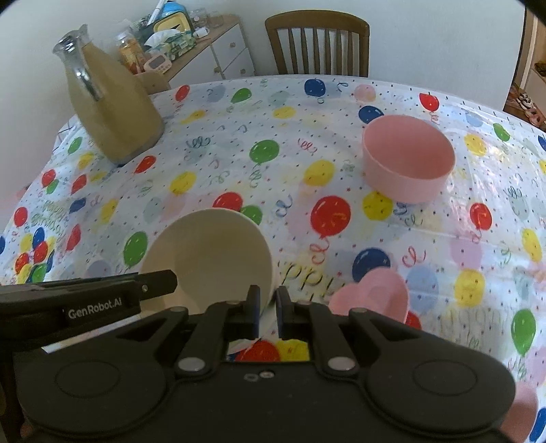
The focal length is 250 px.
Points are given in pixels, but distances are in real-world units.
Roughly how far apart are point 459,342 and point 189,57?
931 mm

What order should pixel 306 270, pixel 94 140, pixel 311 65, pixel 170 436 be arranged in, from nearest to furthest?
1. pixel 170 436
2. pixel 306 270
3. pixel 94 140
4. pixel 311 65

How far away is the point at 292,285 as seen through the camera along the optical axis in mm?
250

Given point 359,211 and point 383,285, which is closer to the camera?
point 383,285

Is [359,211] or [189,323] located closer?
[189,323]

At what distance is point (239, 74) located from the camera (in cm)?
94.0

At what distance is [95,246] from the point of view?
1.102 ft

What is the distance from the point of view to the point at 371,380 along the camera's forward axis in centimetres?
4.8

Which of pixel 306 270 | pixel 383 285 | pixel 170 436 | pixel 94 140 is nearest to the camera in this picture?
pixel 170 436

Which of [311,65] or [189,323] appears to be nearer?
[189,323]

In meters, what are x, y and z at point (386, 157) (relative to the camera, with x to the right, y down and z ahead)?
(0.150, -0.094, 0.287)

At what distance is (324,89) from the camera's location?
40.4cm

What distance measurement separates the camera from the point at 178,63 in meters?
0.628

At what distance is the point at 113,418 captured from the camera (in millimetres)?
33

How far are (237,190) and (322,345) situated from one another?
284mm

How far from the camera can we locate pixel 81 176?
17.01 inches

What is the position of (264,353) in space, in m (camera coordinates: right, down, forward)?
(-0.003, 0.116, 0.224)

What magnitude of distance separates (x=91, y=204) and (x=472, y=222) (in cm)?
59.0

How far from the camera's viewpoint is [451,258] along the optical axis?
223 mm

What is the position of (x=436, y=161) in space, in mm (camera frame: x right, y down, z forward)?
(204, -86, 248)

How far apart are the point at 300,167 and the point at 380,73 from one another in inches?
38.73

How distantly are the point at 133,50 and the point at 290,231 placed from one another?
0.731 metres
